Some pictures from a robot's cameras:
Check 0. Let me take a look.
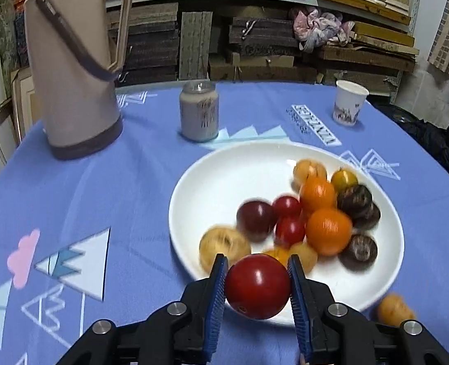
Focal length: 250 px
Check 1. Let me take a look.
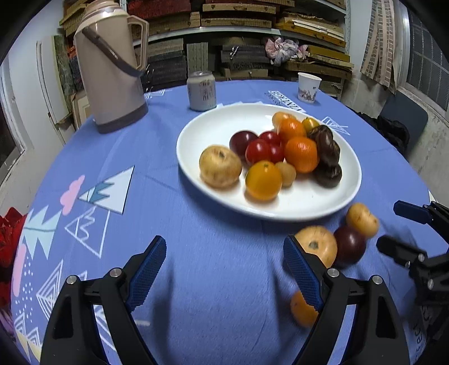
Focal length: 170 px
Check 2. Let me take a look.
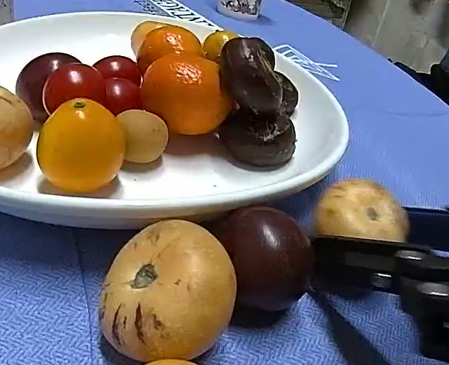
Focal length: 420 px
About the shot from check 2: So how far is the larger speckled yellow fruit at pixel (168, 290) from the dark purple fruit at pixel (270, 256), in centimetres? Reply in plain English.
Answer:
As the crow flies, the larger speckled yellow fruit at pixel (168, 290) to the dark purple fruit at pixel (270, 256) is 3.7 cm.
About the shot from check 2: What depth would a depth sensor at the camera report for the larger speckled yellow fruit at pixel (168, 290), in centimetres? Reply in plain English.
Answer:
The camera's distance to the larger speckled yellow fruit at pixel (168, 290) comes out to 11.5 cm.
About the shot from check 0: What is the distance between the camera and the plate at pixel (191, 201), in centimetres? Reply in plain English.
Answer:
Measured from the camera, the plate at pixel (191, 201) is 27.9 cm away.
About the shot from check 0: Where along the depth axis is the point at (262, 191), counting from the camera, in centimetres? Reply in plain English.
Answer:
The camera sees the point at (262, 191) at a depth of 31.6 cm.
